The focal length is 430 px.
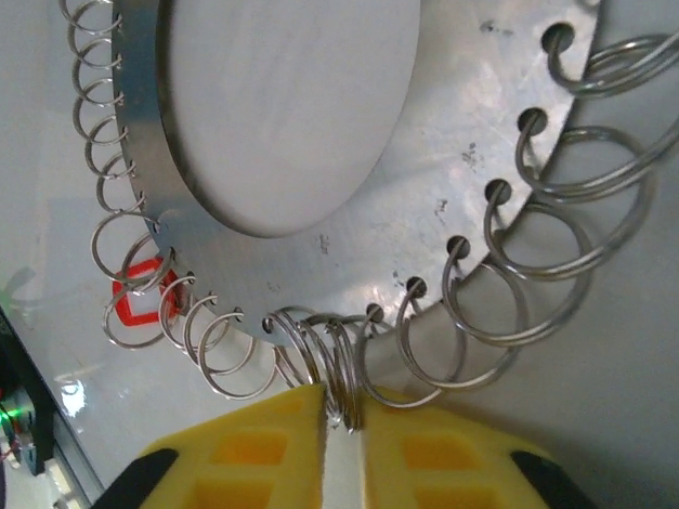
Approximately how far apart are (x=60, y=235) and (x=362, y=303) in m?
0.194

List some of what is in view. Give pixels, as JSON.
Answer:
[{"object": "flat silver-grey metal keyring", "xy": [447, 133]}]

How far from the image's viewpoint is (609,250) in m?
0.061

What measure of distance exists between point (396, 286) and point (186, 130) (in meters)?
0.083

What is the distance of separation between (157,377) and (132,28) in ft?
0.398

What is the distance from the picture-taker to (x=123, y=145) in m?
0.141

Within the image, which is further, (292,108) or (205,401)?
(205,401)

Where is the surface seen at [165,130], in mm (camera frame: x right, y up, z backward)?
(-52, 37, -126)

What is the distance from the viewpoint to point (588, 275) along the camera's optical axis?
0.208ft

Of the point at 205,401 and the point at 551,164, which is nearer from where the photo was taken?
the point at 551,164

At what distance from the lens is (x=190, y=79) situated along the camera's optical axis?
12.1 cm

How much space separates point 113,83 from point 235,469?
132 millimetres

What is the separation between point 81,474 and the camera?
25.2 centimetres

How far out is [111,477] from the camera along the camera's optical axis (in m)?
0.215

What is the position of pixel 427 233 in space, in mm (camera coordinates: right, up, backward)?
(16, 4, -76)

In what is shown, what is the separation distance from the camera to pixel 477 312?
0.075 m

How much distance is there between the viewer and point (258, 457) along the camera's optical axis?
0.073m
